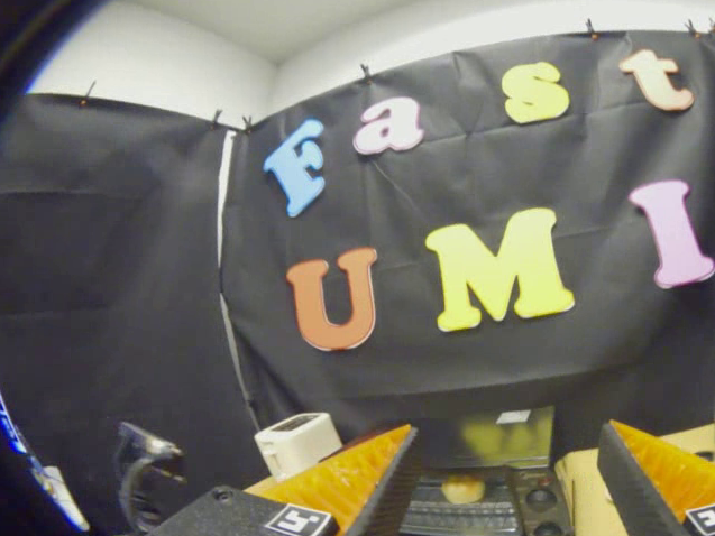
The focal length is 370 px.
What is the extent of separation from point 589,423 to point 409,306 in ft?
1.922

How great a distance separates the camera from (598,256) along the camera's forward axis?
705 millimetres

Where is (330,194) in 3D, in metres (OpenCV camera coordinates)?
(-0.099, -0.261, 1.129)

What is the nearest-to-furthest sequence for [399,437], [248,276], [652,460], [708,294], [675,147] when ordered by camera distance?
[652,460] → [399,437] → [708,294] → [675,147] → [248,276]

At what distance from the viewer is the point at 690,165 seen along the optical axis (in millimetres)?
571

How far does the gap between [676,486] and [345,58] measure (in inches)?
71.59

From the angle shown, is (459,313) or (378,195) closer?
(459,313)

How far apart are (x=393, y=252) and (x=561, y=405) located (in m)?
0.640

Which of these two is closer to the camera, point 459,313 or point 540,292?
point 540,292

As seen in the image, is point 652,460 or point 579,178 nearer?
point 652,460

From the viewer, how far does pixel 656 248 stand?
0.616 metres

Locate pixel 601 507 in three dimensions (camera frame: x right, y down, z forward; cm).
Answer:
(34.0, 45.2, 34.7)

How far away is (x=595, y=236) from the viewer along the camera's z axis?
718mm

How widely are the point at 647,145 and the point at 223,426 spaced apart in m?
1.636

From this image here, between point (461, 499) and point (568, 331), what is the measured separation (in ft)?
1.689

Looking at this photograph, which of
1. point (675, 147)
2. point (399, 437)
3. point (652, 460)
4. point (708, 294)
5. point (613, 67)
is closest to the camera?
point (652, 460)

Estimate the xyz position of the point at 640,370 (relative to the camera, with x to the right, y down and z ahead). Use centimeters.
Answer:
(63.6, 27.8, 59.8)

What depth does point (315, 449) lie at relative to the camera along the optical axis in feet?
2.588

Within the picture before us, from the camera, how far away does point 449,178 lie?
0.946 metres

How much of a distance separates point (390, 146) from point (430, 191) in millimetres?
231

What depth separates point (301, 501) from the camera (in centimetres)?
8.8

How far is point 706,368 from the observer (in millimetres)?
497

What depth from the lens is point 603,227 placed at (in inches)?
27.92
